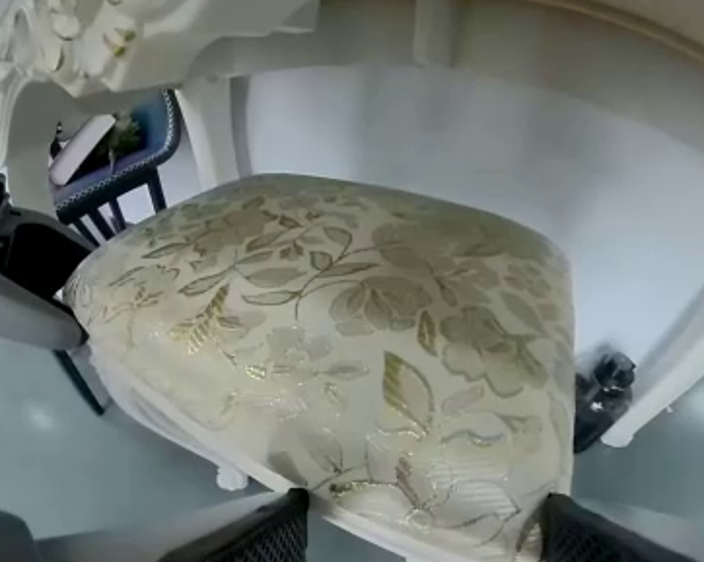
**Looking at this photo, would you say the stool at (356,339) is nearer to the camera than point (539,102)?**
Yes

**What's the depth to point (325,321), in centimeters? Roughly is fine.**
The depth is 10 centimeters.

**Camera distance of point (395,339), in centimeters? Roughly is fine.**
It's roughly 9 centimeters from the lens.

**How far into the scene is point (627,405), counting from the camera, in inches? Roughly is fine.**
Maybe 13 inches.

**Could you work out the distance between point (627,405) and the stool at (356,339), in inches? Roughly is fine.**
About 22 inches, straight-line.

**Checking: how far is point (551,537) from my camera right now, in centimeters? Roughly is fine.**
Close to 5 centimeters.

